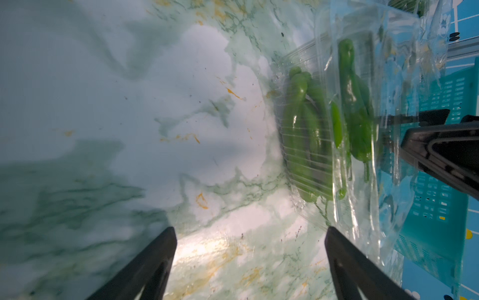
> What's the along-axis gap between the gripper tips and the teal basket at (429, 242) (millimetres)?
76 millimetres
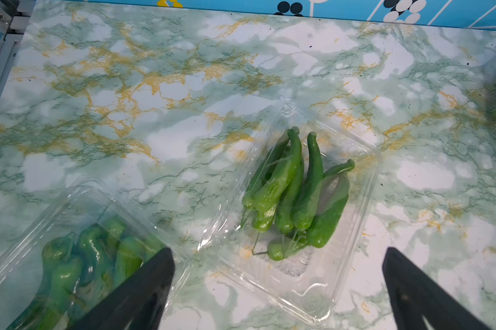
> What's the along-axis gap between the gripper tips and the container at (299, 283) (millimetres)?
87 millimetres
